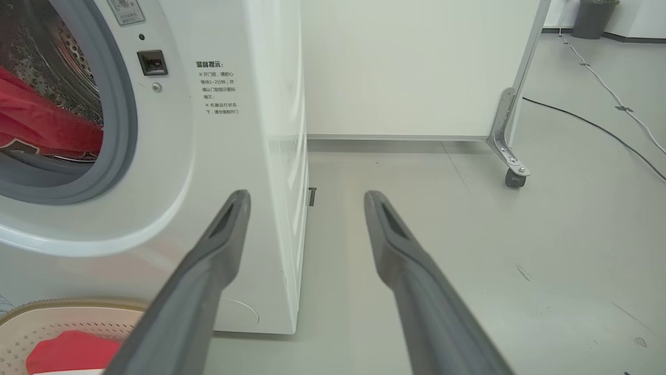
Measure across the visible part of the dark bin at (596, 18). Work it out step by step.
Actual size ~ 23.3 cm
Endpoints: (577, 14), (608, 21)
Size in the image = sqrt((608 - 577)**2 + (21 - 14)**2) = 32 px
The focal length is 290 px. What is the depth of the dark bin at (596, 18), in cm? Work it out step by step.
Depth = focal length * actual size / size in the image = 290 * 23.3 / 32 = 211.2 cm
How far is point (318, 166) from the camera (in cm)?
92.7
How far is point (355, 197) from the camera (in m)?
0.792
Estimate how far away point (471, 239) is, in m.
0.653
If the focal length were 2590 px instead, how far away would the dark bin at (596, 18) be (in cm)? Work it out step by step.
Depth = focal length * actual size / size in the image = 2590 * 23.3 / 32 = 1885.8 cm
